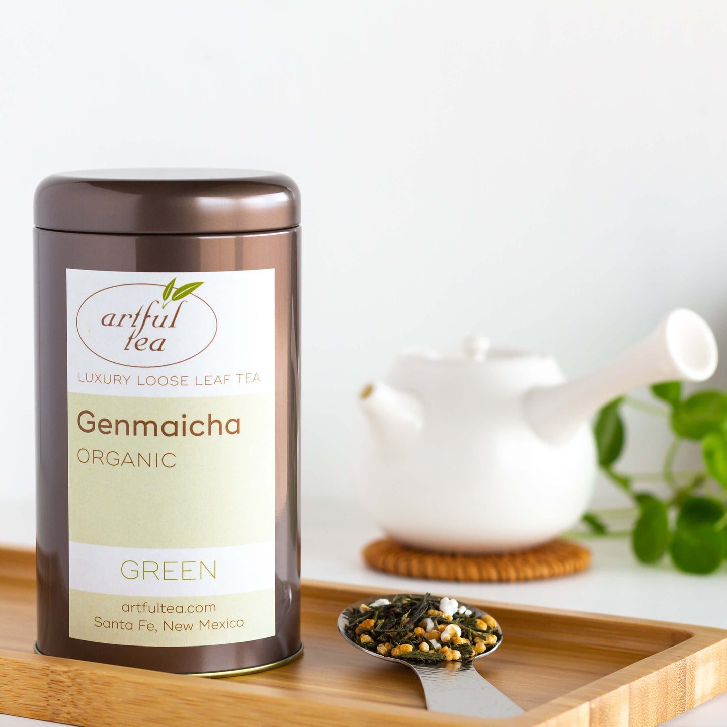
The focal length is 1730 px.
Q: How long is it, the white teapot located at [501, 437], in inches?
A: 6.6 in
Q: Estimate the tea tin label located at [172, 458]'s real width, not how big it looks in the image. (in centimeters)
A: 6.1 cm
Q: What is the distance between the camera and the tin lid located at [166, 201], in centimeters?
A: 50.7 cm
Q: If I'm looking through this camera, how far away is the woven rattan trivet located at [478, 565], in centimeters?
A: 75.5 cm
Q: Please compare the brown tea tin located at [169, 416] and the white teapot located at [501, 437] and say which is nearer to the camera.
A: the brown tea tin
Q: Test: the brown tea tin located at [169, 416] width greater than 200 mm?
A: no
